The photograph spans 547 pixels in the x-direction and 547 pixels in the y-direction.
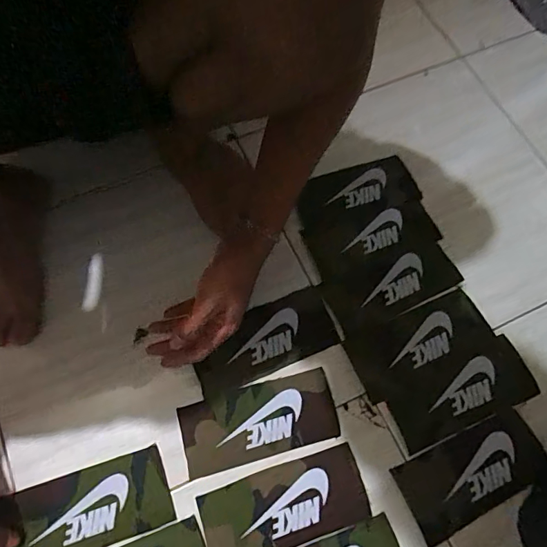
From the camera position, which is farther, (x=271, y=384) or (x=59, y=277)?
(x=59, y=277)

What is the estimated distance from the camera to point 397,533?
468 mm

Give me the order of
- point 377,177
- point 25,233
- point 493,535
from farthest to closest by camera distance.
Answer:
point 377,177, point 25,233, point 493,535

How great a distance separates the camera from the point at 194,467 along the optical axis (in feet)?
1.589

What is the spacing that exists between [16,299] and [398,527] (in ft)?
1.637

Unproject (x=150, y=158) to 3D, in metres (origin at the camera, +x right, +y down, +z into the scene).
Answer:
(-0.172, -0.160, 0.615)

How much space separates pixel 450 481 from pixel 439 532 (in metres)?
0.052

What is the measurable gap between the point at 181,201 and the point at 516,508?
538mm

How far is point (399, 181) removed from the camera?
0.627 metres

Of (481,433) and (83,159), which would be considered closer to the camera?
(481,433)

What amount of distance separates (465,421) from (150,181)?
1.658 ft

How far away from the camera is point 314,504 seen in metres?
0.473

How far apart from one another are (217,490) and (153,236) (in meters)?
0.331

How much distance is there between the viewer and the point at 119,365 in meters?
0.540

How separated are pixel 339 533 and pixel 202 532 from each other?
14.5 cm

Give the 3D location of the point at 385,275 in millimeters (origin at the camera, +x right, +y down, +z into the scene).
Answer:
(146, 2, 576)

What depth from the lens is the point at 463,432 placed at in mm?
508

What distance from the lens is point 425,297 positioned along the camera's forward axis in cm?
55.9

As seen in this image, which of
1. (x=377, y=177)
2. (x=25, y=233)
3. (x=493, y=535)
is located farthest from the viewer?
(x=377, y=177)

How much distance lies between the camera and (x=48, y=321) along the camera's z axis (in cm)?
55.6

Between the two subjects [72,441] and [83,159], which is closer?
[72,441]

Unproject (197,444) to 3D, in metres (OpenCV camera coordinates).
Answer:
(-0.085, 0.191, 0.491)

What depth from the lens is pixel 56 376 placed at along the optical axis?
53.2 centimetres
